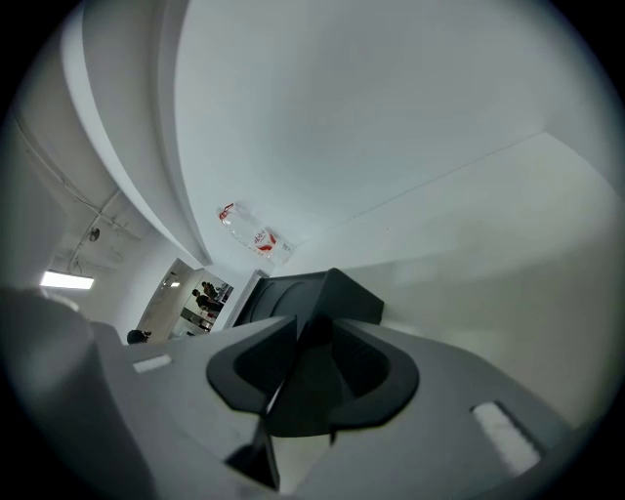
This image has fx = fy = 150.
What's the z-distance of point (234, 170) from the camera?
13.3 inches
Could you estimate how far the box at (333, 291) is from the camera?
4.8 inches
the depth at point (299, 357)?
3.8 inches
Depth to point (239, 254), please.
38.0 inches
